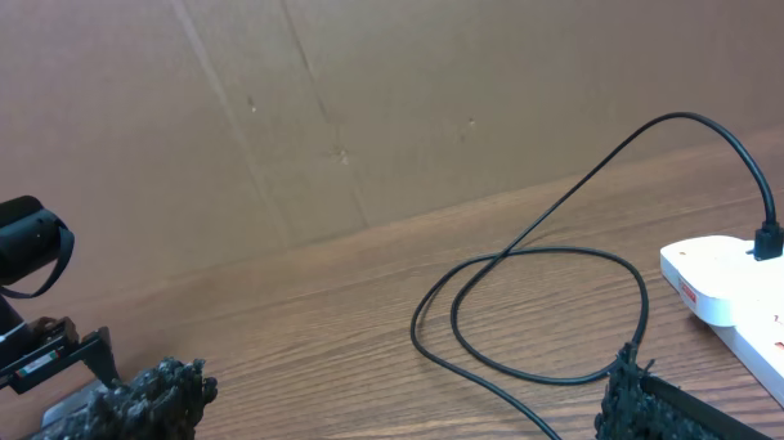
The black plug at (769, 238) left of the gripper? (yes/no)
No.

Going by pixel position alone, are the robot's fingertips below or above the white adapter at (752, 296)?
Below.

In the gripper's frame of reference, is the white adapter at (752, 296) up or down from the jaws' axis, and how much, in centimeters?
7.4 cm down.

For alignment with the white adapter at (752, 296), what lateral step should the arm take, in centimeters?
21.6 cm right.

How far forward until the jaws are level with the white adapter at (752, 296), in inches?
5.8 in.

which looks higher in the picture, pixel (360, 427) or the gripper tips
The gripper tips.

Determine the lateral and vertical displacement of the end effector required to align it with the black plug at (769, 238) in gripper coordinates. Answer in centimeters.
22.5 cm right; 4.1 cm down.

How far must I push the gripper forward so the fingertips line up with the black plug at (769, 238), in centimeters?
16.3 cm.

